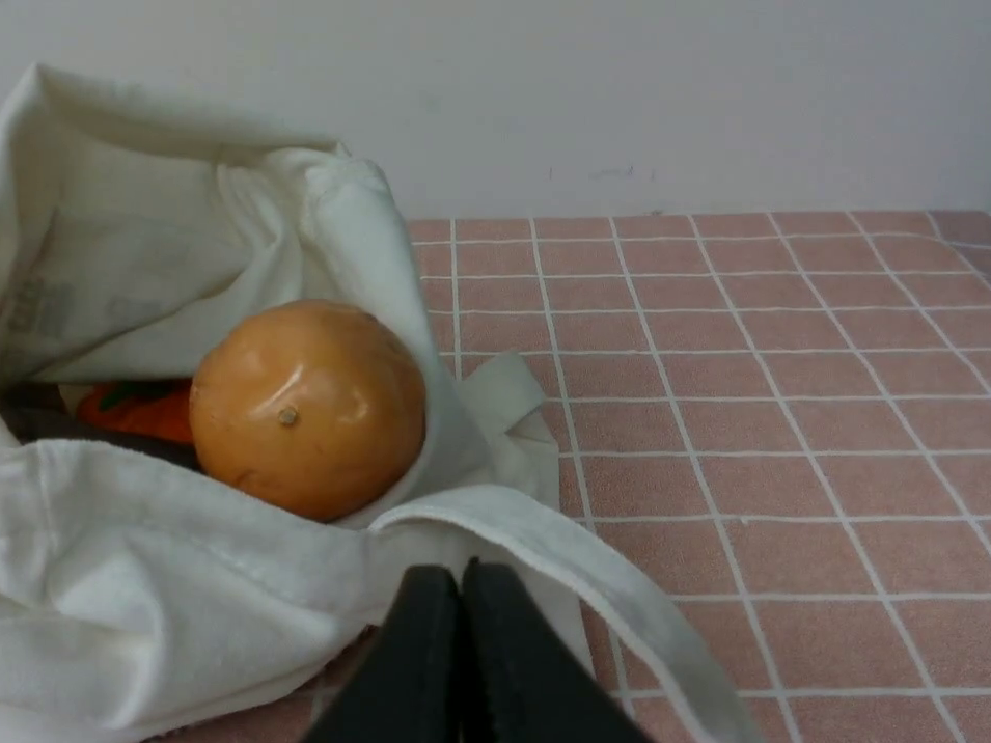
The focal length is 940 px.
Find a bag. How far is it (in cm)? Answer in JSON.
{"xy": [43, 593], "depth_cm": 22.0}
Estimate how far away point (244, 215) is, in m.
0.300
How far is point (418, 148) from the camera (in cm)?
56.4
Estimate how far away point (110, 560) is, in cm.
22.1
